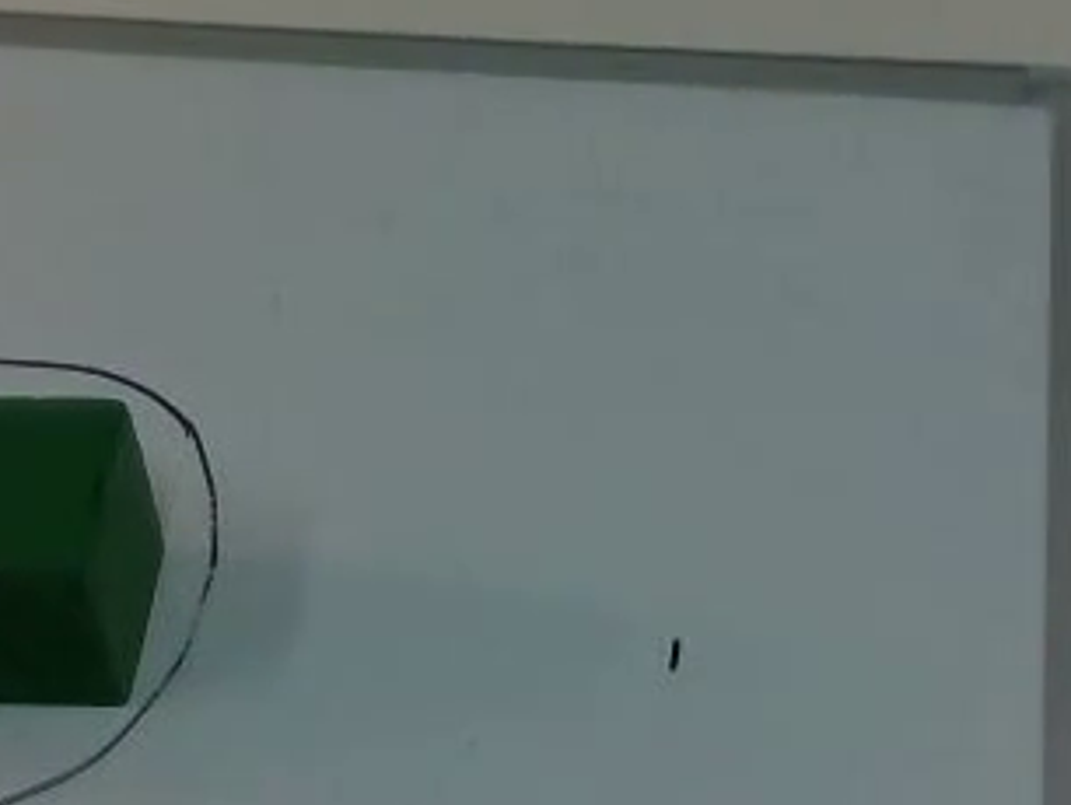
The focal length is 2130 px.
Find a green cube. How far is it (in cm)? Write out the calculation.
Position in the image: (15, 547)
Opposite edges: (8, 400), (8, 701)
Span in pixels = 701 - 400 = 301 px
Actual span ≈ 6.7 cm
Depth = focal length · actual span / span in pixels = 2130 · 6.7 / 301 = 47.4 cm
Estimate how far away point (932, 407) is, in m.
0.533
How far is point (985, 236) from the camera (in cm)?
57.3
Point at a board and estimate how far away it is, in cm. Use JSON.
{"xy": [589, 764], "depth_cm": 46.7}
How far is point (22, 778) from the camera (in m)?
0.474
